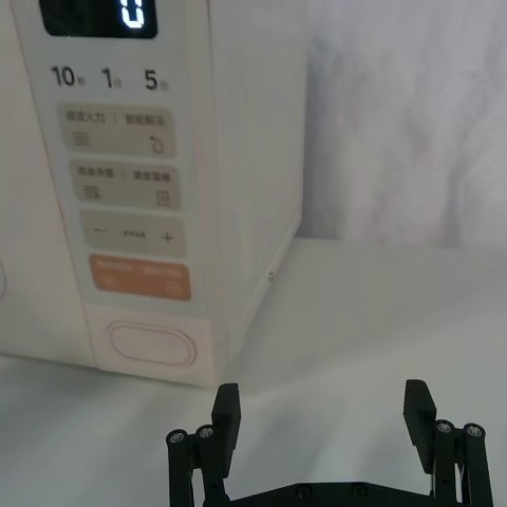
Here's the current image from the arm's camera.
1. What size is the orange key along its longest edge? [mm] A rough figure will do.
It measures roughly 58 mm.
2. what depth is the orange key at
[mm] A rough figure will do.
It's about 228 mm away.
3. Whats the length of the wide cream button
[mm] A rough figure will do.
close to 55 mm
4. What's the z-distance of the wide cream button from the camera? [mm] A rough figure will do.
Looks like 250 mm.
